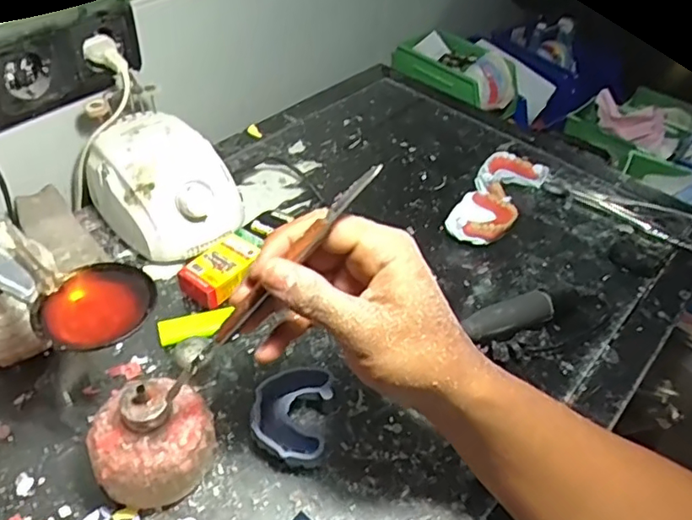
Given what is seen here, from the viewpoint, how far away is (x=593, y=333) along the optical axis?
502 millimetres

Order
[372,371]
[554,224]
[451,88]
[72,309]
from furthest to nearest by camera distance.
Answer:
[451,88] → [554,224] → [72,309] → [372,371]

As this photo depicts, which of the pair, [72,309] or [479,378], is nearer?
[479,378]

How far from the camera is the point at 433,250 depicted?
564 millimetres

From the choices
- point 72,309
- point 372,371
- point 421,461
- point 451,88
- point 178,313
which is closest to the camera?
point 372,371

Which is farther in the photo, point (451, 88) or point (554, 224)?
point (451, 88)

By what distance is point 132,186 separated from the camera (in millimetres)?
497

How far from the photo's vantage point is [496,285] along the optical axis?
1.744 ft

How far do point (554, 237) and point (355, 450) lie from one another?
312 millimetres

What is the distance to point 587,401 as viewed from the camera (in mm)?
455

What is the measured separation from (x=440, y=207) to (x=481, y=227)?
6.4 centimetres

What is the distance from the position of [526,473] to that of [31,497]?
0.307 m

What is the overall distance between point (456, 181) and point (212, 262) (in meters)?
0.289

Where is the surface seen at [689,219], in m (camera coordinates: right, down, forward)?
(0.354, -0.042, 0.604)

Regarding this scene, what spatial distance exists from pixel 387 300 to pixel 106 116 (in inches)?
14.19

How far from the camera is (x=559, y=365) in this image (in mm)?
480

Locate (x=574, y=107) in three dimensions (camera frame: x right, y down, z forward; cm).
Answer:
(37.1, -24.7, 95.3)

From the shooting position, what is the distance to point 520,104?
0.864 metres

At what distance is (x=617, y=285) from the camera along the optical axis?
538 millimetres

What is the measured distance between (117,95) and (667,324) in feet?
1.742

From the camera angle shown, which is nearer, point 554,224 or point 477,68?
point 554,224

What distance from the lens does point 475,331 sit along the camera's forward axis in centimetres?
45.7

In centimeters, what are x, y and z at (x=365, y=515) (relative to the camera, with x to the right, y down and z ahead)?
(1.3, 16.7, 38.4)
